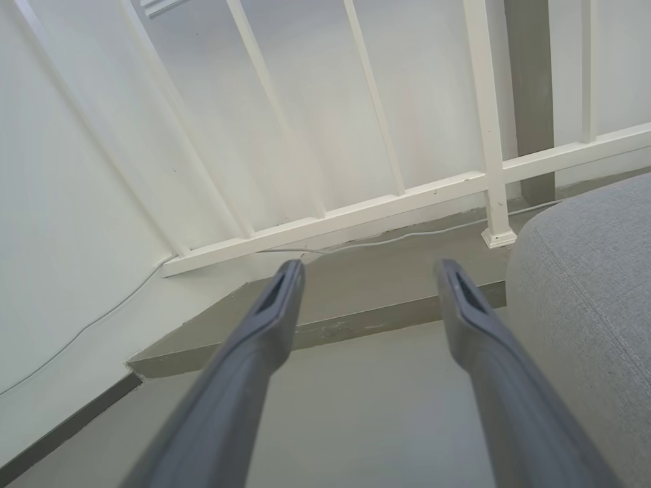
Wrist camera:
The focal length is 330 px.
How far back is the surface at (266, 43) relative to the surface at (537, 253), as seen by the camera? Tell me briefly.
by 474 mm
How much more depth does the surface at (201, 278) have than the surface at (354, 350)? Tell me briefly.
Depth difference is 234 mm.
Camera-wise, the surface at (226, 213) or the surface at (222, 40), which is closer? Tell me briefly.
Closer: the surface at (222, 40)
Please report the distance between the lens and the surface at (63, 292). Tell me briefly.
Estimated at 799 mm.
